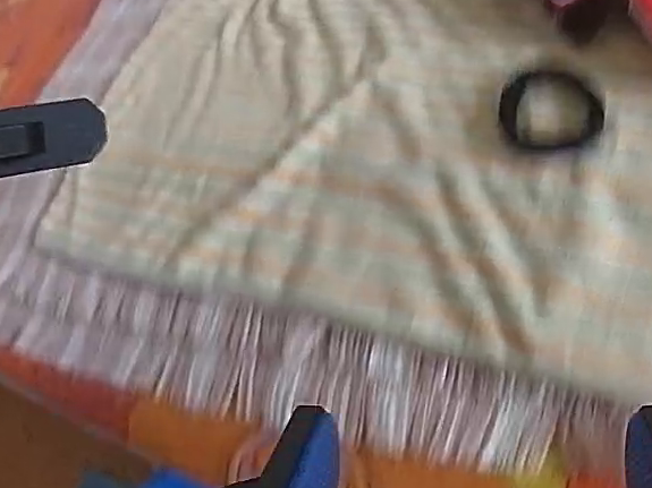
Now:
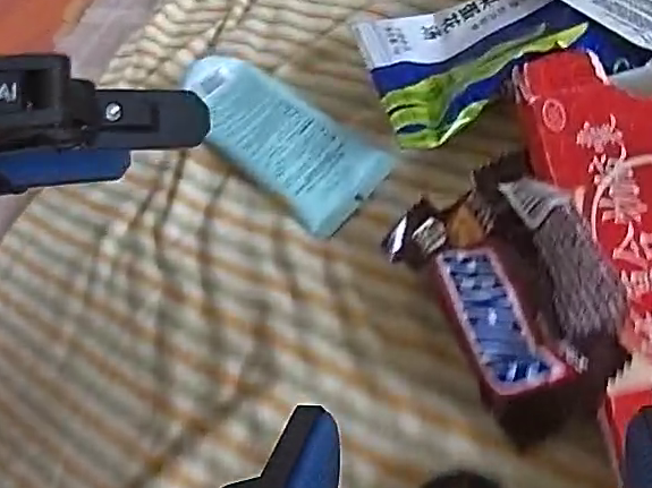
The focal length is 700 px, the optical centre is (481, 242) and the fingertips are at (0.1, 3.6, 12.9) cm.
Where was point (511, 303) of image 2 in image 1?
out of view
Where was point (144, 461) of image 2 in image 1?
[281, 141]
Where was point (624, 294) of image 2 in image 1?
out of view
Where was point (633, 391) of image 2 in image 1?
out of view
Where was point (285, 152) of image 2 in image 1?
out of view
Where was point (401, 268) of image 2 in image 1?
out of view
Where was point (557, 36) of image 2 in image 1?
out of view
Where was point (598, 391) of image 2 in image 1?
out of view
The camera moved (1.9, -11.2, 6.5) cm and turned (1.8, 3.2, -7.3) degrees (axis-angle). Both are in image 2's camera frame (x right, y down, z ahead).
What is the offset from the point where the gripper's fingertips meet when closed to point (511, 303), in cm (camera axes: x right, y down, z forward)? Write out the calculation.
In image 1: out of view, so can't triangulate
Depth by eye ~ 18.2 cm
Right of the camera = (x - centre x) * depth / focal length = (511 - 481) * 18.2 / 700 = 0.8 cm
Down from the camera = (y - centre y) * depth / focal length = (303 - 242) * 18.2 / 700 = 1.6 cm
From the fingertips = (right, down, depth) - fingertips = (0.8, 1.6, 18.2) - (0.1, 3.6, 12.9) = (0.7, -2.0, 5.3) cm
Between the fingers? no
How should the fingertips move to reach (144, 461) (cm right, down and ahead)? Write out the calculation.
In image 1: (281, 141)
Lens distortion: too large to triangulate
Depth by eye ~ 19.4 cm
Right of the camera ~ -10.6 cm
Down from the camera ~ 6.9 cm
From the fingertips = (right, down, depth) - fingertips = (-10.6, 6.9, 19.4) - (0.1, 3.6, 12.9) = (-10.7, 3.3, 6.5) cm
Between the fingers? no
